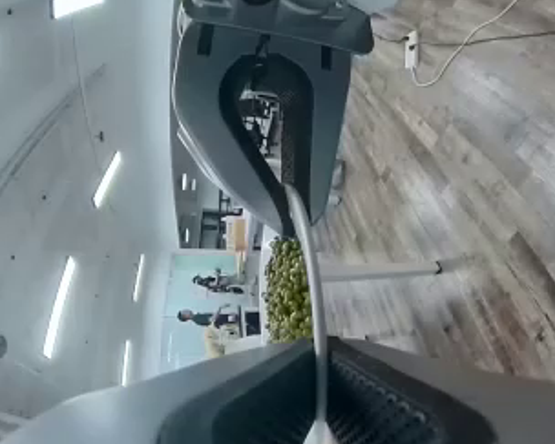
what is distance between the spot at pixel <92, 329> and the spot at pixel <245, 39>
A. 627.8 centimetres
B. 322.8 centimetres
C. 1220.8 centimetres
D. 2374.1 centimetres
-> A. 627.8 centimetres
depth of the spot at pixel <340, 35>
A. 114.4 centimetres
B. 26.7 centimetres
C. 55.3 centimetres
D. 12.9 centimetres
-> D. 12.9 centimetres
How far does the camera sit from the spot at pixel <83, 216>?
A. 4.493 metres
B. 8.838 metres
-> A. 4.493 metres
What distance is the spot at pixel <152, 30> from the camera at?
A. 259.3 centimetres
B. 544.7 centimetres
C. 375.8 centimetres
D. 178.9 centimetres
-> C. 375.8 centimetres
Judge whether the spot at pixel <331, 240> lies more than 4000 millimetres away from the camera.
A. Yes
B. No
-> B. No
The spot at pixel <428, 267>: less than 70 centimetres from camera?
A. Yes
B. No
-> B. No
